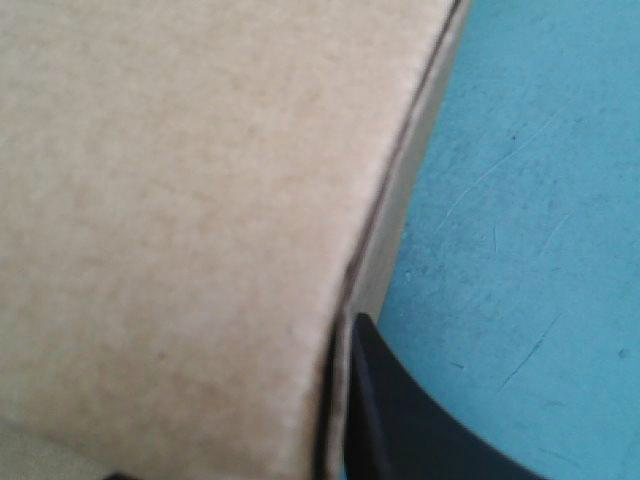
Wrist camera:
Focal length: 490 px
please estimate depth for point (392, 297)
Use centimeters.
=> ~25.2 cm
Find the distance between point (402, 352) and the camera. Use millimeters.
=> ~244 mm
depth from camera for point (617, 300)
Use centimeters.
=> ~23.7 cm
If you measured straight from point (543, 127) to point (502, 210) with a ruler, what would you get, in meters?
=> ~0.052 m
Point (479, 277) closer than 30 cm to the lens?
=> yes
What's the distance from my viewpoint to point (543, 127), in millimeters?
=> ~265 mm
